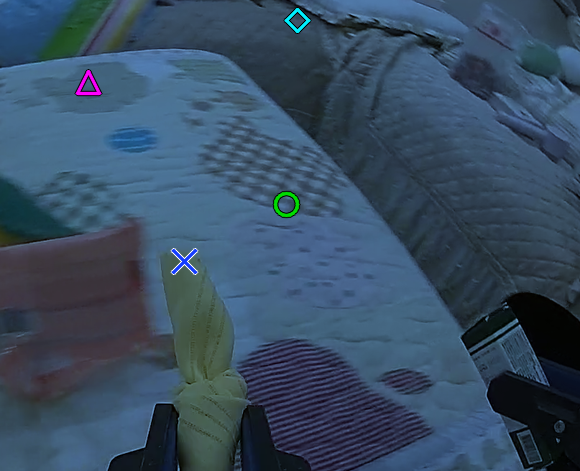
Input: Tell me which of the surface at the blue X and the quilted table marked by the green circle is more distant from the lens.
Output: quilted table marked by the green circle
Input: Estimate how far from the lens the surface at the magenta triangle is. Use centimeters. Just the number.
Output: 41.3
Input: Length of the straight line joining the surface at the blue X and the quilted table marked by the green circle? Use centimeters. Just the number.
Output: 21.3
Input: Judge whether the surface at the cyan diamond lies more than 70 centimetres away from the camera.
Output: Yep.
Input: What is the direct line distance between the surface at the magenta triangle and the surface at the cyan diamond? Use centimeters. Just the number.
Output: 99.7
